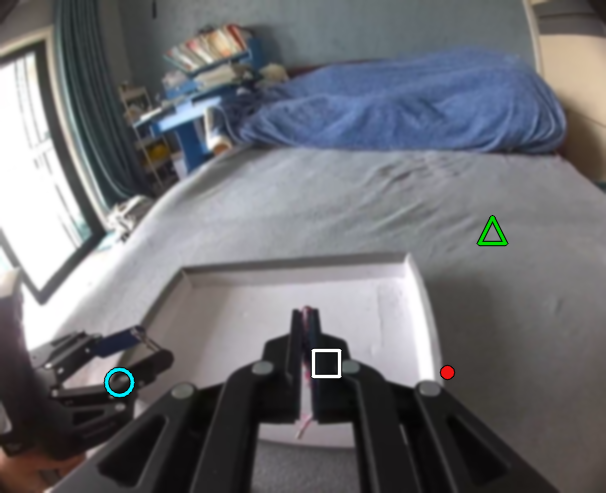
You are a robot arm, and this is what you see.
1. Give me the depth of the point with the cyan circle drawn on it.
Around 120 mm.
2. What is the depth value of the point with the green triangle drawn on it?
About 311 mm.
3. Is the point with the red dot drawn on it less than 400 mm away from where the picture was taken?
Yes
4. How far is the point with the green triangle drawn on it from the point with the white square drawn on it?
Around 368 mm, point to point.
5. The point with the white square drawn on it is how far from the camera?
The depth is 83 mm.
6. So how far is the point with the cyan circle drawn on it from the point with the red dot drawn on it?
Just about 254 mm.
